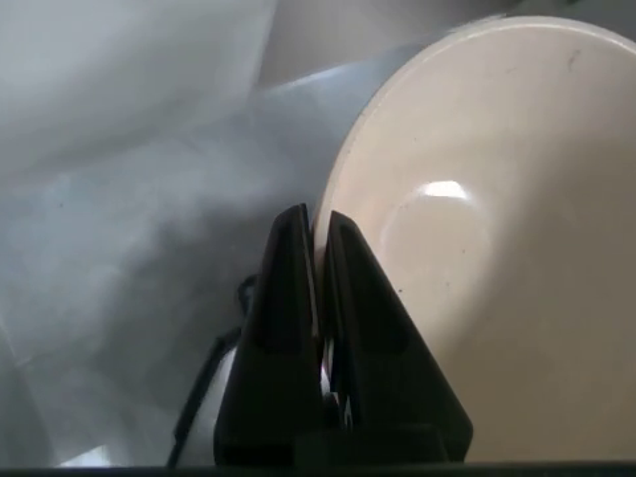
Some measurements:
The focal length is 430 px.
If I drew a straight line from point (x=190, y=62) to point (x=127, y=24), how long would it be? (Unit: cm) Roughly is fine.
9cm.
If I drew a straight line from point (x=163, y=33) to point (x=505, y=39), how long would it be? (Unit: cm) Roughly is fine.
19cm.
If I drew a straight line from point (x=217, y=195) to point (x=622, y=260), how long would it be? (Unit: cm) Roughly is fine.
54cm.
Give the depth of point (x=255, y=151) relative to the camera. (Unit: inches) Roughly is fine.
25in.
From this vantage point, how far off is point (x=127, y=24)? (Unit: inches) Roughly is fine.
8in.
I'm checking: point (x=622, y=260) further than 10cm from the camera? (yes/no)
Yes.
